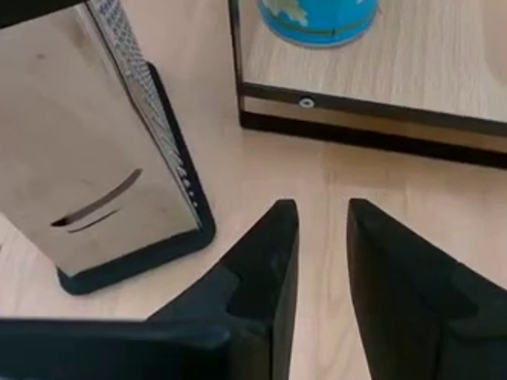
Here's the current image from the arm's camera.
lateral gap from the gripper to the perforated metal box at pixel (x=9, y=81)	left 72 mm
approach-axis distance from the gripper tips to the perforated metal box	16 mm
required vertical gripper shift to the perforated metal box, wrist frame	up 27 mm
